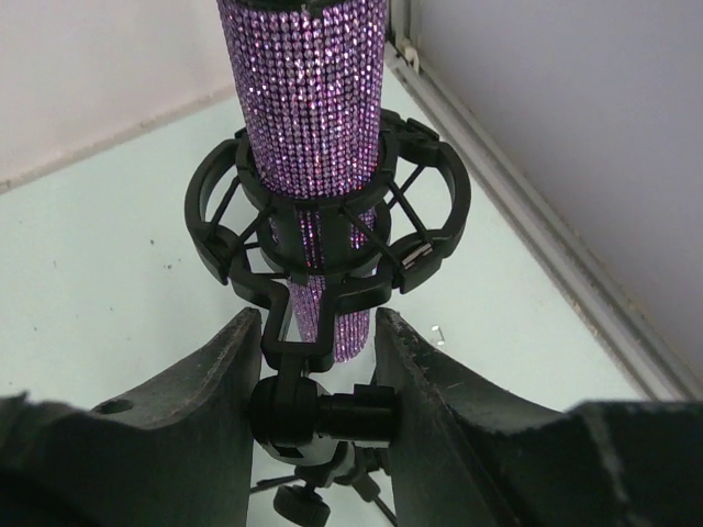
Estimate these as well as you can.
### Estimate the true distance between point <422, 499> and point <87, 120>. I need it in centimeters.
About 51.8 centimeters

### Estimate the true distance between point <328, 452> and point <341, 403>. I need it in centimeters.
About 2.2 centimeters

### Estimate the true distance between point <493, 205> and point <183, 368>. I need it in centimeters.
About 35.5 centimeters

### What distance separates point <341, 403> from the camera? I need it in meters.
About 0.114 meters

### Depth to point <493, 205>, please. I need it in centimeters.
About 40.8 centimeters

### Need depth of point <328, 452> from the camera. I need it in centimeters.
About 12.7 centimeters

